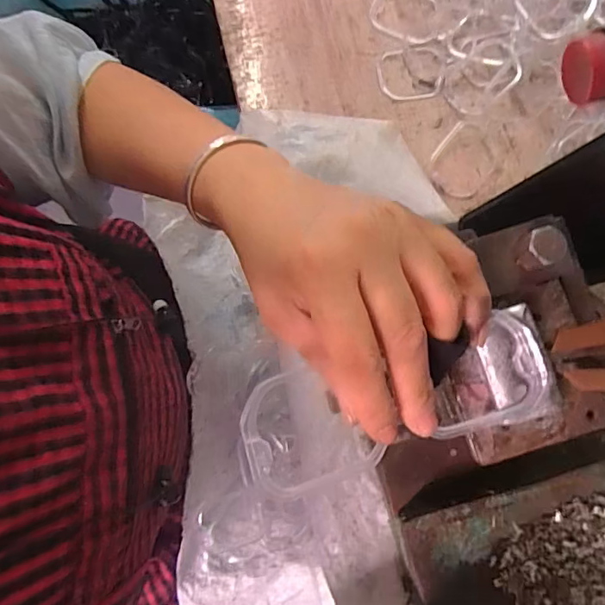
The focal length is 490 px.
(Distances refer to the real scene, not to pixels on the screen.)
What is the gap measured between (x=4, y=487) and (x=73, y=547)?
0.192ft

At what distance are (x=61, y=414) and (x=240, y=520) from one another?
346 millimetres

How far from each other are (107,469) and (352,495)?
0.223m

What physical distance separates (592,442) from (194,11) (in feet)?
4.541

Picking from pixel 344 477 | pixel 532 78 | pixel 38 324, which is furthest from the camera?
pixel 532 78

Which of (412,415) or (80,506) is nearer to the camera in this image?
(412,415)

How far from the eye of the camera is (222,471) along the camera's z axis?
53.2cm

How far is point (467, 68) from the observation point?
0.526 m

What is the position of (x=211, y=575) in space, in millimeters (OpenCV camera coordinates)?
(-97, 292, 528)

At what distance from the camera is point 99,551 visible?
11.16 inches

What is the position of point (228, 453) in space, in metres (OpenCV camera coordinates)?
(-0.081, 0.166, 0.542)

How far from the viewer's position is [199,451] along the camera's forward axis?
0.496 m

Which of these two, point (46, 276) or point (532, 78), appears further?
point (532, 78)

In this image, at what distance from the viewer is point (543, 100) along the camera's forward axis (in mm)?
500

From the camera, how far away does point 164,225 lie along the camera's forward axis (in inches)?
21.59

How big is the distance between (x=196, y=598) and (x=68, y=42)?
0.536 metres

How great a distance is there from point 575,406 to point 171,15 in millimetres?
1448

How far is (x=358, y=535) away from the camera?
1.397ft

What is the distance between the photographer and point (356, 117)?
50.0 cm

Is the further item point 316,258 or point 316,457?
point 316,457

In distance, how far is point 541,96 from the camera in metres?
0.501

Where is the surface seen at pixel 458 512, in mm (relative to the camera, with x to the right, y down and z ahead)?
(113, 151, 355)

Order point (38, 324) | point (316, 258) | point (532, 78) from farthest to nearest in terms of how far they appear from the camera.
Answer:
point (532, 78) → point (38, 324) → point (316, 258)
